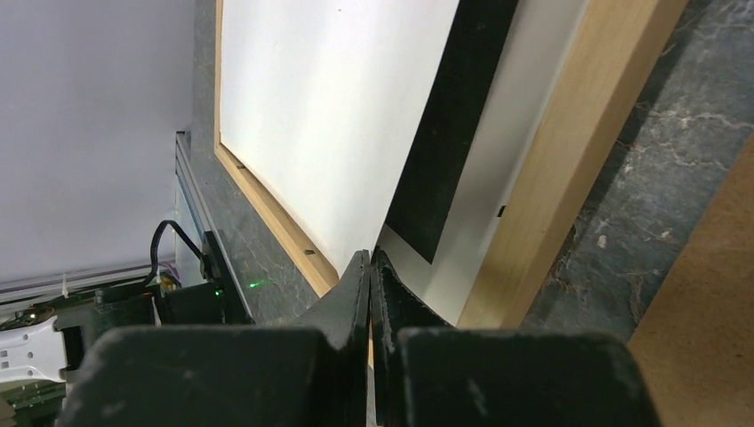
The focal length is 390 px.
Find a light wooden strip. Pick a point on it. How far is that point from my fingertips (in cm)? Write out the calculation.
Where the fingertips would meet: at (371, 258), depth ≈ 15.0 cm
Light wooden strip: at (627, 27), depth ≈ 8.8 cm
Ahead = object depth - fingertip depth = 8.8 - 15.0 = -6.2 cm
Right of the fingertips ≈ 6.0 cm
Down from the fingertips ≈ -6.0 cm
Straight-line distance = sqrt(ahead^2 + right^2 + down^2) = sqrt((-6.2)^2 + 6.0^2 + (-6.0)^2) = 10.5 cm
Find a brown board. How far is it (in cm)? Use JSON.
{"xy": [692, 342], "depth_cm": 9.5}
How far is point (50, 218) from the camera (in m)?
0.587
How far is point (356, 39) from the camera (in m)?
0.187
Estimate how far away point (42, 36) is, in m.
0.443
